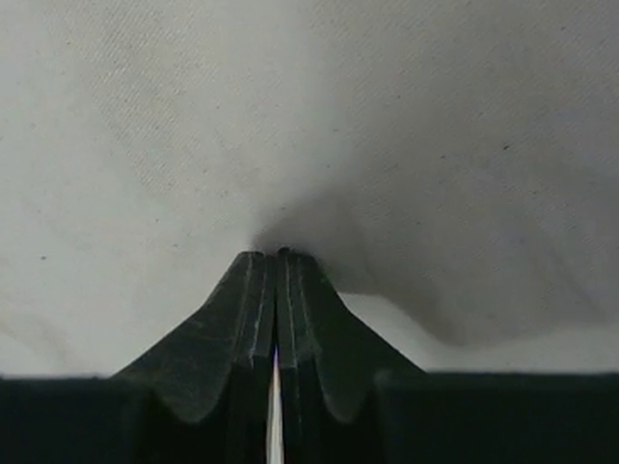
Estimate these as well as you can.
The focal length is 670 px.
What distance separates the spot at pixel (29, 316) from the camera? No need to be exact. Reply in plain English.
The z-distance from the camera to the spot at pixel (29, 316) is 19 centimeters.

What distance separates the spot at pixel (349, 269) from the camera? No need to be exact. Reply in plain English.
The z-distance from the camera to the spot at pixel (349, 269) is 14 centimeters.

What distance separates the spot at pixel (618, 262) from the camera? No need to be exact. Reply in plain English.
The z-distance from the camera to the spot at pixel (618, 262) is 12 centimeters.

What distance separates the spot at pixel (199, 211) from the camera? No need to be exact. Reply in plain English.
The z-distance from the camera to the spot at pixel (199, 211) is 14 centimeters.

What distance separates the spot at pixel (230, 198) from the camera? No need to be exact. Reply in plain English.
The z-distance from the camera to the spot at pixel (230, 198) is 14 centimeters.

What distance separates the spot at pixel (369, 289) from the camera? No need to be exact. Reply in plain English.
The z-distance from the camera to the spot at pixel (369, 289) is 14 centimeters.

